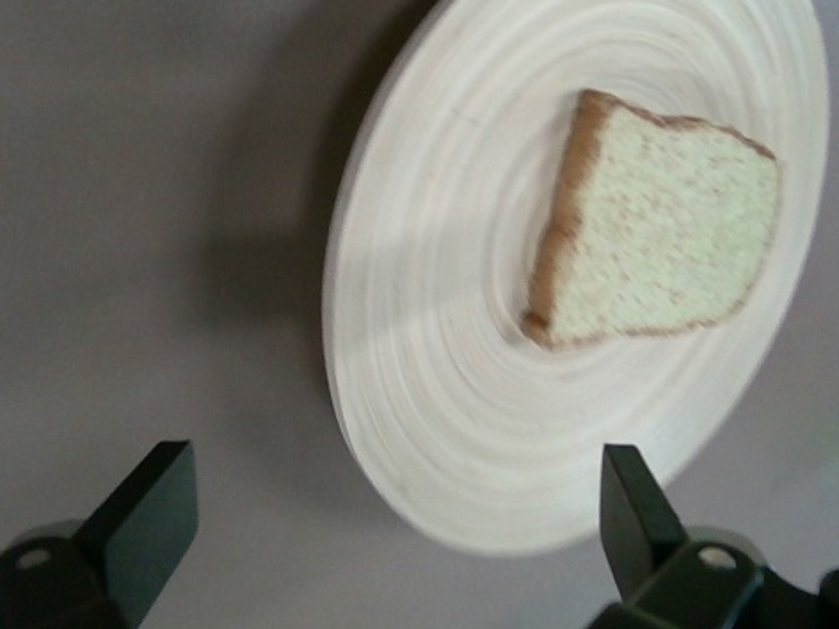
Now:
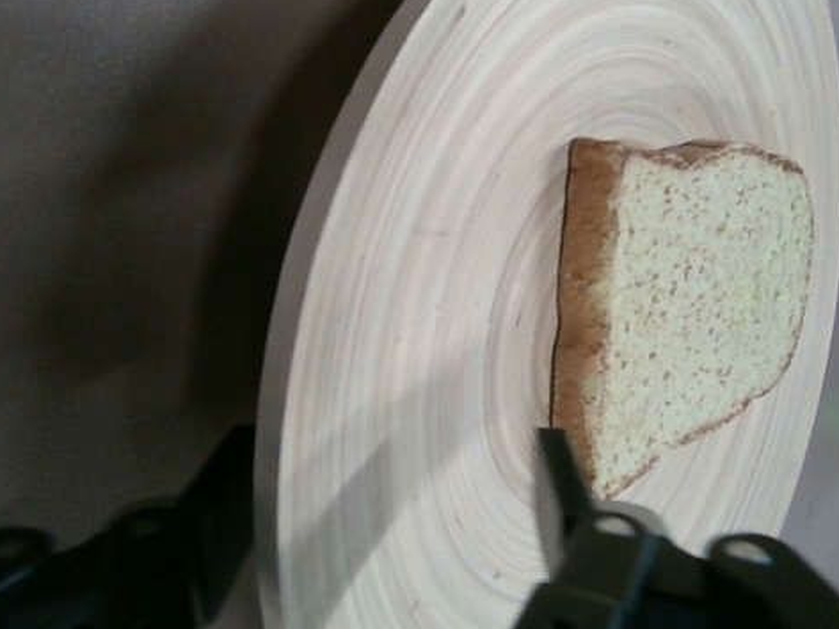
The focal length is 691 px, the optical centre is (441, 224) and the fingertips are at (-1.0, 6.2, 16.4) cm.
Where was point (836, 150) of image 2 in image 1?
[818, 153]
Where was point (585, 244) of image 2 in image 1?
[575, 160]
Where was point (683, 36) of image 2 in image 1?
[688, 33]
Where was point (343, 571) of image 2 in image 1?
[371, 326]
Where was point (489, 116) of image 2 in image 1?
[517, 54]
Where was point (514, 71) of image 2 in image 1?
[540, 29]
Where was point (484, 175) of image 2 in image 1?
[509, 93]
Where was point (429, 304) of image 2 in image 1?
[457, 165]
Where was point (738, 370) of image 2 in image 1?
[689, 297]
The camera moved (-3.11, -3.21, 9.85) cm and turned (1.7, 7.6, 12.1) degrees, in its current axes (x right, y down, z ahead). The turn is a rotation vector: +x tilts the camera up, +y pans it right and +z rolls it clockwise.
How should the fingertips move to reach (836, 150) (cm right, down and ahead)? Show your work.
Match in image 1: (818, 153)
Lens distortion: small
Without the rotation = (818, 153) rotated by (-1.7, -7.6, -12.1) degrees = (687, 114)
Shift in x = 687 − 836 = -149 px
Pixels from centre = 687 − 441 = 246 px
Depth = (focal length × move right − pixels from centre × move ahead) / shift = (691 × (-3.11) − 246 × 9.85) / (-149) = (-2149.01 − 2423.1) / (-149) = -4572.11 / (-149) = 30.7 cm
Right of the camera ≈ 17.7 cm
Down from the camera ≈ -3.3 cm
From the fingertips = (right, down, depth) − fingertips = (17.7, -3.3, 30.7) − (-1.0, 6.2, 16.4) = (18.7, -9.5, 14.3) cm
Between the fingers? no
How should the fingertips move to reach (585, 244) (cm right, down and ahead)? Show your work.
Match in image 1: (575, 160)
Lens distortion: small
Without the rotation = (575, 160) rotated by (-1.7, -7.6, -12.1) degrees = (468, 165)
Shift in x = 468 − 585 = -117 px
Pixels from centre = 468 − 441 = 27 px
Depth = (focal length × move right − pixels from centre × move ahead) / shift = (691 × (-3.11) − 27 × 9.85) / (-117) = (-2149.01 − 265.95) / (-117) = -2414.96 / (-117) = 20.6 cm
Right of the camera = (x − centre x) × depth / focal length = (585 − 441) × 20.6 / 691 = 4.3 cm
Down from the camera = (y − centre y) × depth / focal length = (244 − 224) × 20.6 / 691 = 0.6 cm
From the fingertips = (right, down, depth) − fingertips = (4.3, 0.6, 20.6) − (-1.0, 6.2, 16.4) = (5.3, -5.6, 4.2) cm
Between the fingers? no
